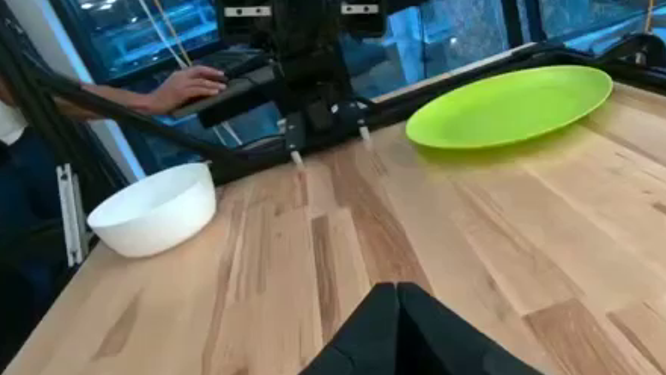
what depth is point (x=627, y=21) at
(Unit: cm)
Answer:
363.4 cm
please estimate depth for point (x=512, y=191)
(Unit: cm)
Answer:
45.6 cm
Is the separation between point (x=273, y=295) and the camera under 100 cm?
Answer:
yes
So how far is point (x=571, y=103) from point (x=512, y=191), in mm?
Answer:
195 mm
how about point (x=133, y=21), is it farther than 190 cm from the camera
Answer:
yes
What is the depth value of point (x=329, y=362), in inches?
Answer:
2.7 in
